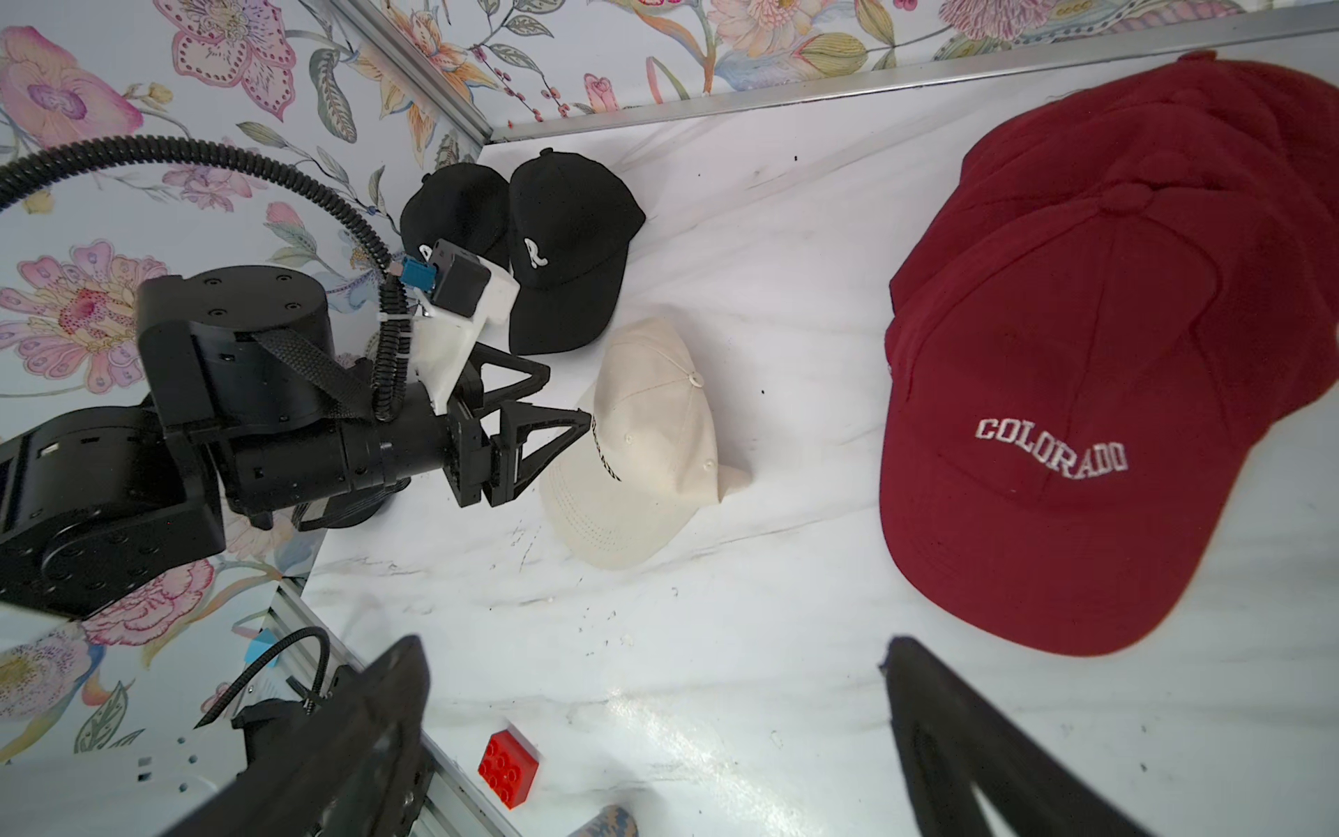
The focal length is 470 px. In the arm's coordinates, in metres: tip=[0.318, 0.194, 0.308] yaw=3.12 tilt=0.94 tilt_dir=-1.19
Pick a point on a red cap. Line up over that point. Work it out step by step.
Red cap: at (1113, 329)
Where the gripper would land: (847, 620)
Offset right in the picture ≈ 0.142 m
Offset up in the picture ≈ 0.118 m
Picture right, in the arm's axes = (cos(yaw), sin(yaw)) = (cos(3.12), sin(3.12)) = (-1.000, 0.022)
Picture up, in the arm's axes = (-sin(yaw), cos(yaw)) = (-0.022, -1.000)
Move = offset right × picture right + offset up × picture up = 0.142 × (-1.000, 0.022) + 0.118 × (-0.022, -1.000) = (-0.145, -0.115) m
Target = tip + move = (0.318, 0.194) + (-0.145, -0.115) = (0.173, 0.079) m
Distance to move = √((-0.145)² + (-0.115)²) = 0.185 m
Lined up to begin with (within 0.02 m)? 0.185 ≥ 0.02, so no
